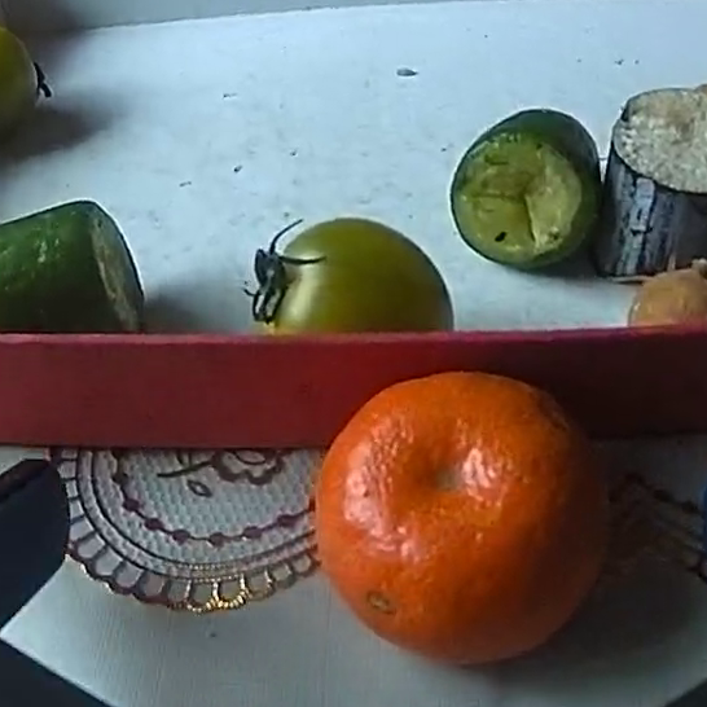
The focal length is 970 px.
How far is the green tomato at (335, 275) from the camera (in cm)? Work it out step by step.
True size ≈ 3.2 cm
Endpoints: (257, 275), (439, 275)
Size in pixels = 439 - 257 = 182 px
Distance = focal length × true size / size in pixels = 970 × 3.2 / 182 = 17.1 cm
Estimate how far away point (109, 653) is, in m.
0.143
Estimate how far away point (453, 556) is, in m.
0.125
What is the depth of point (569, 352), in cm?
15.0
